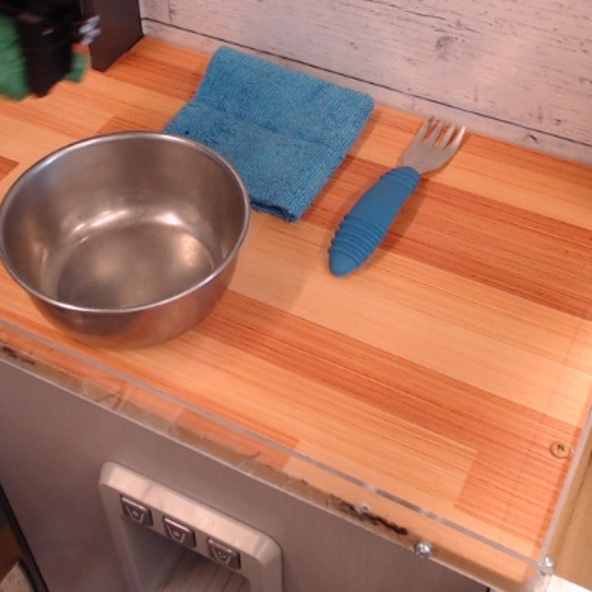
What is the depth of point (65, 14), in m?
0.407
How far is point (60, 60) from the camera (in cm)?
44.3
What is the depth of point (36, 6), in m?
0.403
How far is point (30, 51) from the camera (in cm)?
41.4
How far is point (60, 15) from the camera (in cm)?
40.6
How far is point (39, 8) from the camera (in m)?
0.402
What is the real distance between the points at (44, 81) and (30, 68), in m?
0.009
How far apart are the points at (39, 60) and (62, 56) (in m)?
0.028
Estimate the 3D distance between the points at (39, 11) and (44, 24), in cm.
0.6
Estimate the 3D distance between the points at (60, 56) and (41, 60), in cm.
2.7
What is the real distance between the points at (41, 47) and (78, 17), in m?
0.023
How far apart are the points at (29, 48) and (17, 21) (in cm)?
1.4
